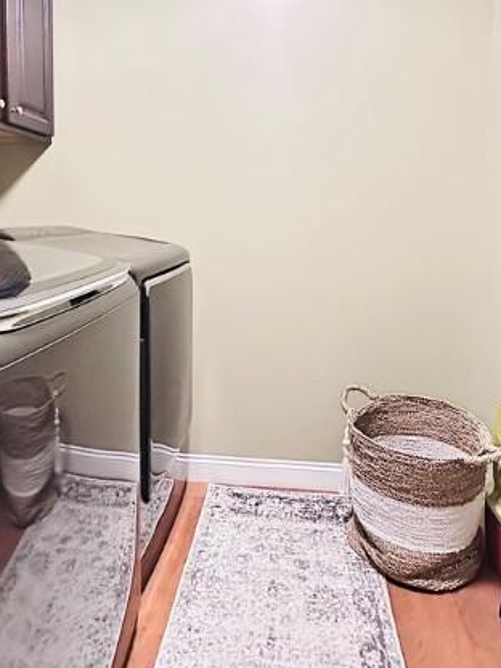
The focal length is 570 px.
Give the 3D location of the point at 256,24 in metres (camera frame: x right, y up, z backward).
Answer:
(0.02, 1.19, -2.05)

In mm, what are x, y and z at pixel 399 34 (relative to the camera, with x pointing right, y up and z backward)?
(561, 1132, -2022)

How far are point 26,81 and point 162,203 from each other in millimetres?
670

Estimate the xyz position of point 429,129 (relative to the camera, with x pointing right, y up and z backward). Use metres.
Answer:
(0.68, 0.79, -2.10)

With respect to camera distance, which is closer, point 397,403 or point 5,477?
point 5,477

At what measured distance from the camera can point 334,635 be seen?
1.68 meters

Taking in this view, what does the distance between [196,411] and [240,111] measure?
1234 millimetres

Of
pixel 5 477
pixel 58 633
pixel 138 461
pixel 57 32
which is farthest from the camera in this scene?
pixel 57 32

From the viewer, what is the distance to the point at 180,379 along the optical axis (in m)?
2.03

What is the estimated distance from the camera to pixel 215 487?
2433mm

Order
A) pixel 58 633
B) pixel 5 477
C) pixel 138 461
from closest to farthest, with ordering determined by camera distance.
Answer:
1. pixel 5 477
2. pixel 58 633
3. pixel 138 461

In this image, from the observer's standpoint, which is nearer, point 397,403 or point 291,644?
point 291,644

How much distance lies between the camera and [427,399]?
222 cm

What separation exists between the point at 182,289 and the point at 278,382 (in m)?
0.64

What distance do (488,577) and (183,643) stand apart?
3.25 ft

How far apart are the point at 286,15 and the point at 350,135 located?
1.71 feet

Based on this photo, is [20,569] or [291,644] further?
[291,644]

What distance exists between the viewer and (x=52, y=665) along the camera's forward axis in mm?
990

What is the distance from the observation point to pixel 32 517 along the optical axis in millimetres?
863

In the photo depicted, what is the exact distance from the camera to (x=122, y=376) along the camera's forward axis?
4.14 feet

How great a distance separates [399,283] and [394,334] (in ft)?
0.67

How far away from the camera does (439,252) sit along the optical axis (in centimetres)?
220

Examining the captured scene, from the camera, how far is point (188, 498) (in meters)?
2.36
